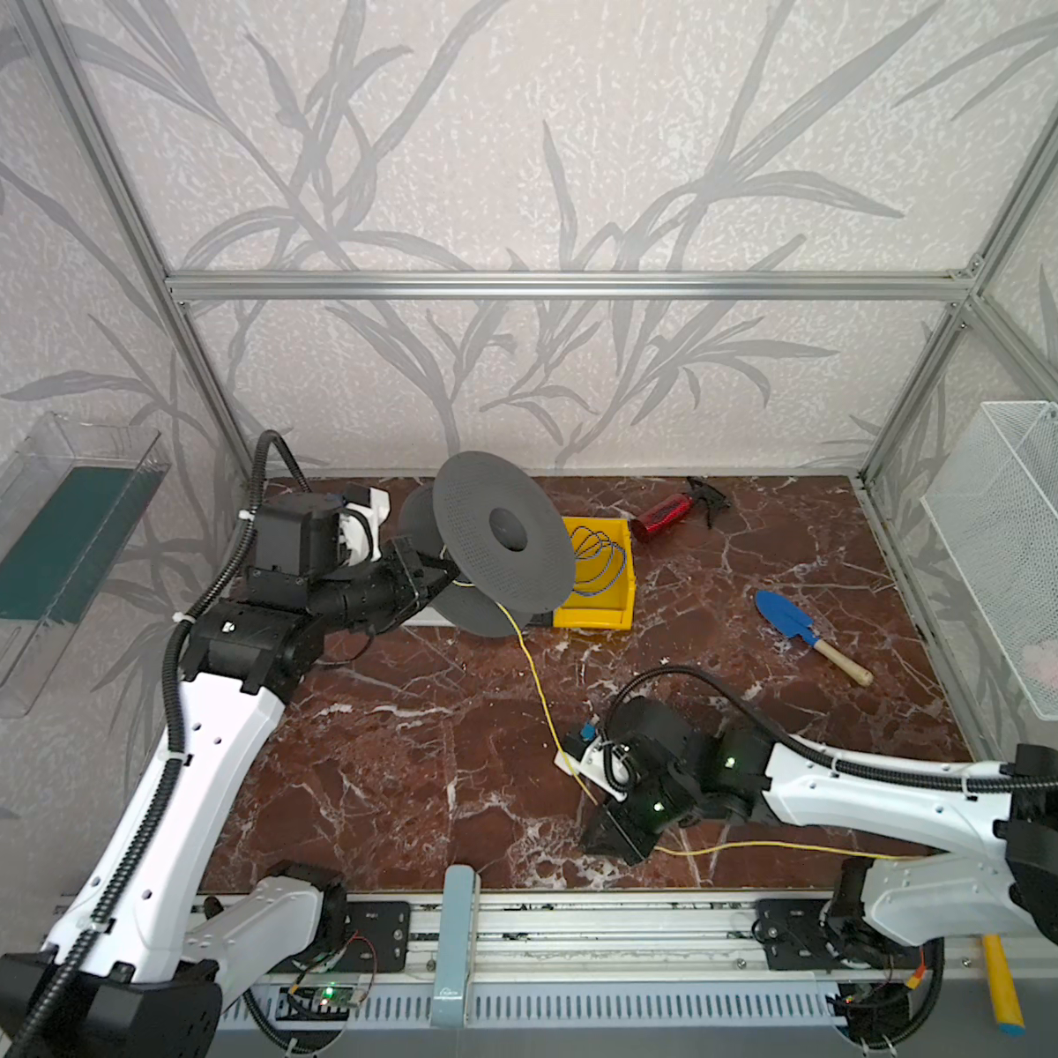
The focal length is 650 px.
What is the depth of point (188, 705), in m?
0.453
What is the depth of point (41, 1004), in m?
0.352
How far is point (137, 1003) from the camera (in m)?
0.358
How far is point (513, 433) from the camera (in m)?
1.211
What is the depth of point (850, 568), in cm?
110.9
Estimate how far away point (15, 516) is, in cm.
71.1
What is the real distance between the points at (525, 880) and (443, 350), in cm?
79.2
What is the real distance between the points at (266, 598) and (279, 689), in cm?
8.1
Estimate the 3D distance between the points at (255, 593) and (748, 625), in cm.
76.8
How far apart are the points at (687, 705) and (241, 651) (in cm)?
66.0
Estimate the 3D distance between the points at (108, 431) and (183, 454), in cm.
18.9
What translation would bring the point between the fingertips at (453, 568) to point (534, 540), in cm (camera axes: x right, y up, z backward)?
8.8, 2.9, -2.2
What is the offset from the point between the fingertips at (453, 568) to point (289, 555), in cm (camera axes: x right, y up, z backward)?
-10.6, 2.1, 19.2
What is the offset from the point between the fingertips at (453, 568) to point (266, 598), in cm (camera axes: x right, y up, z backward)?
-13.0, -1.4, 17.9
